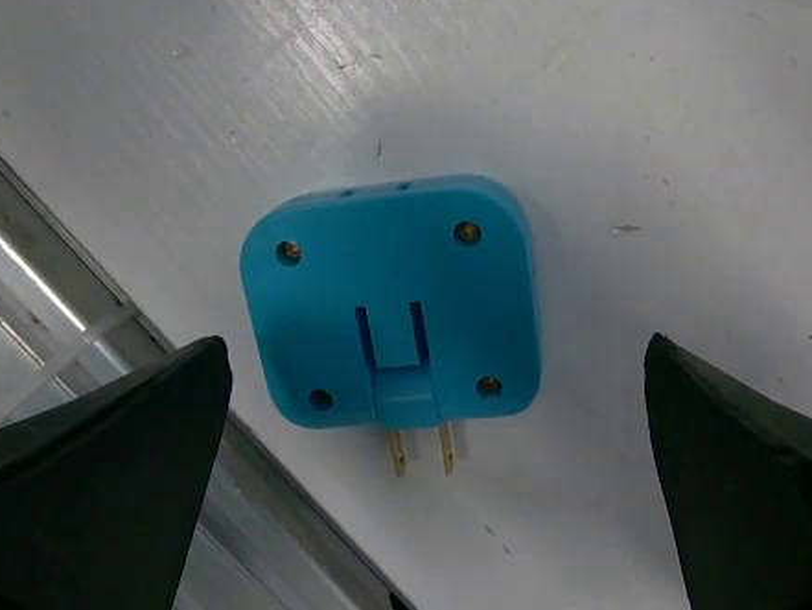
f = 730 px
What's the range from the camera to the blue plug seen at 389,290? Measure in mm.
158
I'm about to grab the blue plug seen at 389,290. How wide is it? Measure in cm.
6.4
